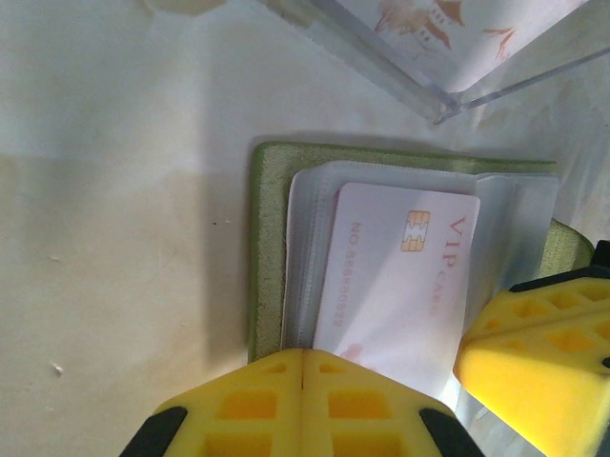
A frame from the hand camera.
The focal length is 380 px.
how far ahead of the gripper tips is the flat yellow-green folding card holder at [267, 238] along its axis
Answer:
0.7 centimetres
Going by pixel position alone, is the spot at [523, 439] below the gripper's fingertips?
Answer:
yes
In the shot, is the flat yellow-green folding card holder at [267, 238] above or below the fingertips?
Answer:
above
